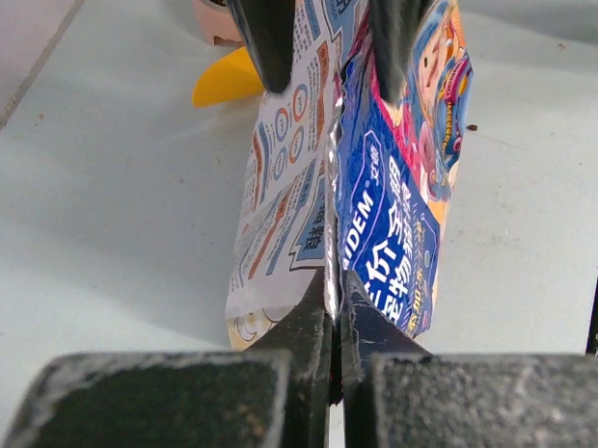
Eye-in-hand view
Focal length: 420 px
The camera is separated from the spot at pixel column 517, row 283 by 39.2 centimetres.
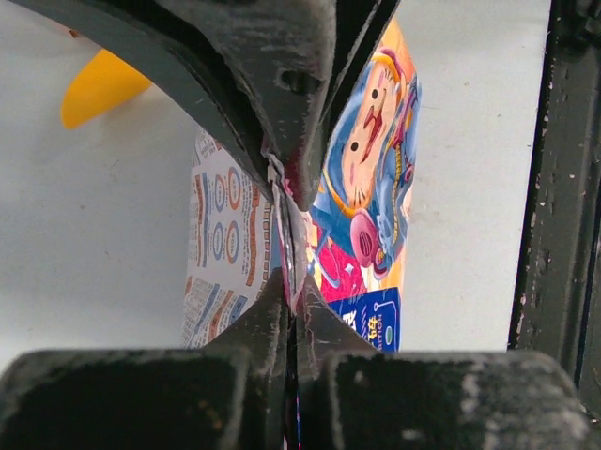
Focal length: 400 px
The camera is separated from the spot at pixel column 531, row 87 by 39.8 centimetres.
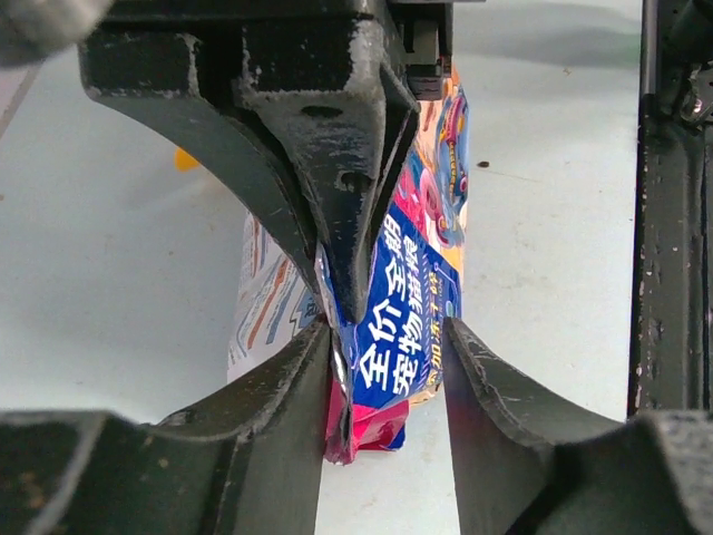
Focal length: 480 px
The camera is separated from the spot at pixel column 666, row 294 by 42.6 centimetres.
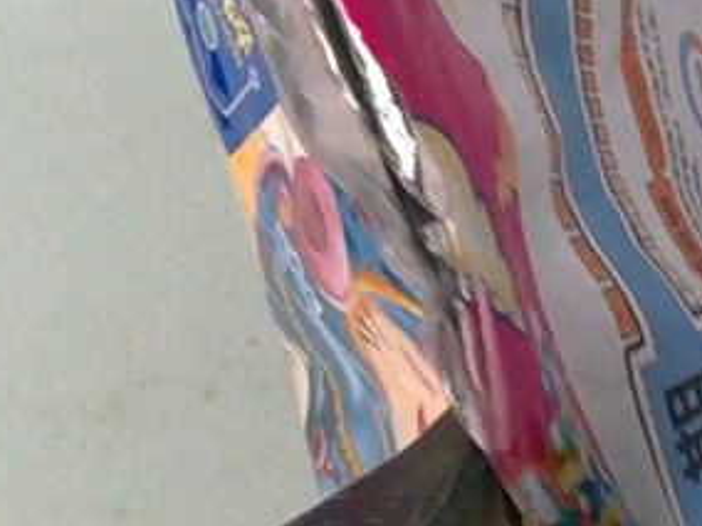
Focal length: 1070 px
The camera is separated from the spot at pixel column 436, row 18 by 12.6 centimetres.
